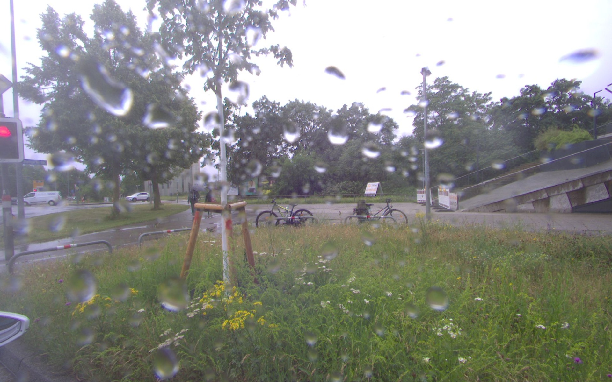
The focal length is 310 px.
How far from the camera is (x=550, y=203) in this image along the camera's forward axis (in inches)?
520

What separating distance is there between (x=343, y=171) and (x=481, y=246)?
38.0 meters

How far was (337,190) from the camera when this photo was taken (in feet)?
132

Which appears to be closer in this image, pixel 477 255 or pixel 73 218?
pixel 477 255

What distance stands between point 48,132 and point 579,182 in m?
25.7

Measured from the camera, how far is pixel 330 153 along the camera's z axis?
4789cm

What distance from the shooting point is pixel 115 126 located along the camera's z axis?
1467cm

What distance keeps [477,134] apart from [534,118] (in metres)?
5.69

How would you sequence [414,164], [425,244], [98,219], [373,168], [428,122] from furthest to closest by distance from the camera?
[414,164]
[373,168]
[98,219]
[428,122]
[425,244]

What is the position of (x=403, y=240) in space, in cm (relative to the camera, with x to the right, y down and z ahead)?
(189, 82, 611)

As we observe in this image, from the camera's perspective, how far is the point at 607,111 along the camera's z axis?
115 ft

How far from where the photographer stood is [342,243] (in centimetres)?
644

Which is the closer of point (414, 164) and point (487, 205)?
point (487, 205)

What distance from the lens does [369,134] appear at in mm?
43600

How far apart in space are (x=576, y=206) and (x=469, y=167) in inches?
1029

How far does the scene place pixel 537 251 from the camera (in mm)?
4481

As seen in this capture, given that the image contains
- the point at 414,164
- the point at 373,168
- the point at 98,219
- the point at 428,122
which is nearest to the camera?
the point at 428,122

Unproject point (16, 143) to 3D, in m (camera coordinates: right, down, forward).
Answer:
(-6.73, -1.19, 7.27)

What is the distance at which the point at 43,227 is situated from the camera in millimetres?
13313

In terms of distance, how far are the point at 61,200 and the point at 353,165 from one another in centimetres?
4290

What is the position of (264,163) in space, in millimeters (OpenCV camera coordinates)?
(-6623, -5144, 49862)

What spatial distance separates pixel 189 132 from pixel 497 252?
26119mm

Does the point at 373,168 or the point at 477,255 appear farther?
the point at 373,168
